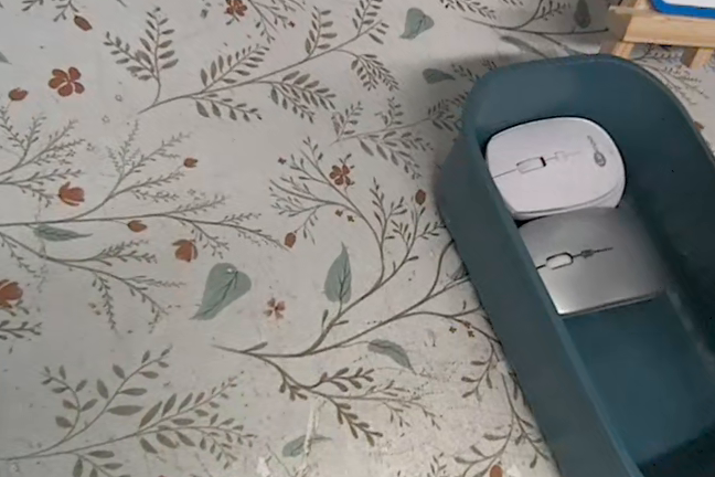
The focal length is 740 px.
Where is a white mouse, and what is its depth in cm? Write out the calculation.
Pixel: (551, 157)
Opposite edges: (548, 118), (561, 212)
Apparent size = √((561 − 548)² + (212 − 118)²) = 95 px
Physical size ≈ 5.5 cm
Depth = focal length × physical size / apparent size = 740 × 5.5 / 95 = 42.8 cm
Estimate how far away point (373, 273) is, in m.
0.39
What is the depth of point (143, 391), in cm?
32.0
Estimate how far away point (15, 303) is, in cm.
31.5
